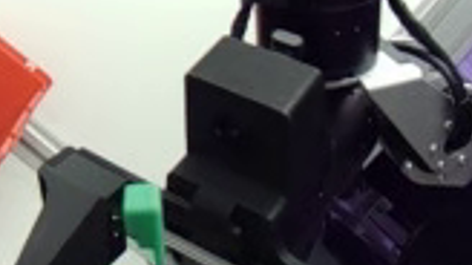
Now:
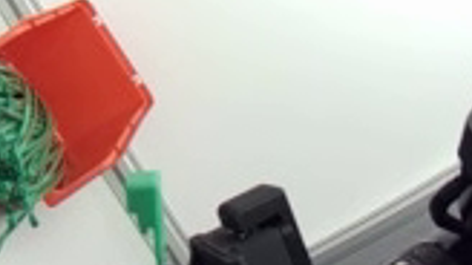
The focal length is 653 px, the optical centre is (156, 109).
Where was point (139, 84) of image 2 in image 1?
[33, 69]
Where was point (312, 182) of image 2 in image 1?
hidden
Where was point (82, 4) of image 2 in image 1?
out of view
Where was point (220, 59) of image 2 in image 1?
[110, 20]
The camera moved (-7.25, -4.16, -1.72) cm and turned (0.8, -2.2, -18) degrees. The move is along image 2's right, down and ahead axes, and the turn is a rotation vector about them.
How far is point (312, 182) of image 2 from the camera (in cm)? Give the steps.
Same point in image 1: hidden, so can't triangulate
Estimated depth: about 82.2 cm
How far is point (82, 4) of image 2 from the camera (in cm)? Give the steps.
Same point in image 1: out of view, so can't triangulate
Estimated depth: about 71.4 cm
